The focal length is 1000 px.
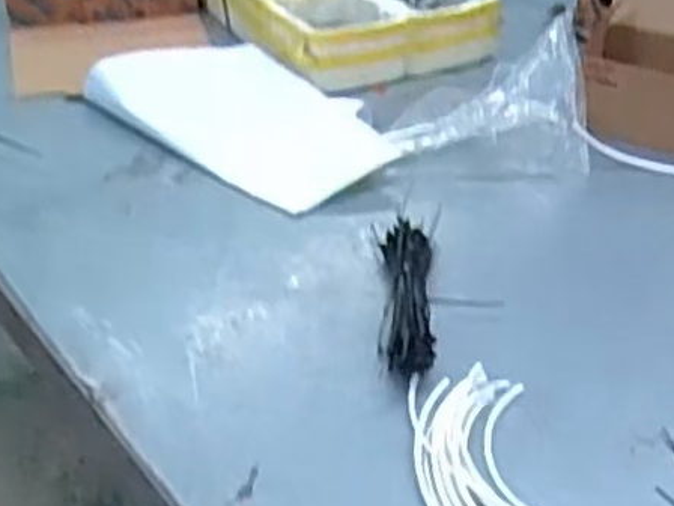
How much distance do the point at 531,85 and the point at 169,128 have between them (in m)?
0.349

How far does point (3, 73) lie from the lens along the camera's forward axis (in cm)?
113.3

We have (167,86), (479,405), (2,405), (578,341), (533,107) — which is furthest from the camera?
(2,405)

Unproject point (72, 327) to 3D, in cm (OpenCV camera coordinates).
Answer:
(-19.5, 5.6, 75.5)

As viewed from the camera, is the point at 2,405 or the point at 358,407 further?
the point at 2,405

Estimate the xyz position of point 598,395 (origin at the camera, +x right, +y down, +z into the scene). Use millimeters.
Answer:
(185, 101, 695)

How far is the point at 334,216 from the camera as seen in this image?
88.0 centimetres

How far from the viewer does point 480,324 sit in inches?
29.93

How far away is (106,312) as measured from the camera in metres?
0.770

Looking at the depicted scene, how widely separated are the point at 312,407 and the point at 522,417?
14.5 centimetres

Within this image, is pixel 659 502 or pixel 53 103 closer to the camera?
pixel 659 502

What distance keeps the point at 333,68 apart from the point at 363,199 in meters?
0.197

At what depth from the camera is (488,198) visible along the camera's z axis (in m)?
0.941

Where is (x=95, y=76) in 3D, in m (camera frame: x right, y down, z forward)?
(-0.238, -0.174, 1.019)

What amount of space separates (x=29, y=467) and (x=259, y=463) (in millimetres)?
652

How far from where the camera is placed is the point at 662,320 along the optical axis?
77.1 cm

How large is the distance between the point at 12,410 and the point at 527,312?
2.530 ft

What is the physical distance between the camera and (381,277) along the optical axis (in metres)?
0.811

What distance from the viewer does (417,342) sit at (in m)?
0.697

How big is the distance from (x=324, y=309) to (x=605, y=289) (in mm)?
233

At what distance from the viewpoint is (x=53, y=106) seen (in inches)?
41.42

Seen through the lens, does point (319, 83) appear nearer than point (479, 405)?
No

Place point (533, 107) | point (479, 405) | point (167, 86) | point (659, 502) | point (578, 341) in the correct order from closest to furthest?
point (659, 502), point (479, 405), point (578, 341), point (533, 107), point (167, 86)
